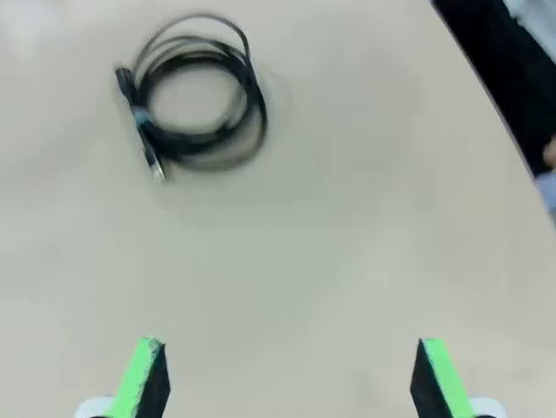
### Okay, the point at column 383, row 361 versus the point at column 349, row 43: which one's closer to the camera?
The point at column 383, row 361.

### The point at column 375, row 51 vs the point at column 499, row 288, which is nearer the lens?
The point at column 499, row 288.

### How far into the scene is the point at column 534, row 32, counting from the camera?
473 millimeters.

